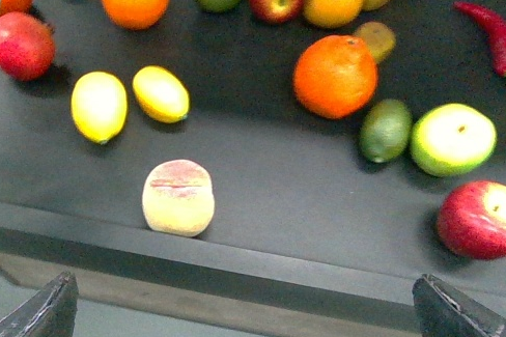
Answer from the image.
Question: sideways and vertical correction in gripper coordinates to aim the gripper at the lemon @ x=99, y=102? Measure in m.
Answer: left 0.133 m, down 0.072 m

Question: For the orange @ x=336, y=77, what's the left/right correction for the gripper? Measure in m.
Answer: right 0.136 m

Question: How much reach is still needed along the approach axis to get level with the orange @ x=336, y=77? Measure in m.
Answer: 0.398 m

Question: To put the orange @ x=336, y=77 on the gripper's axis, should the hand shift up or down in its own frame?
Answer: down

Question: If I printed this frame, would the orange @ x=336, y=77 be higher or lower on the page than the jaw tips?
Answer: higher

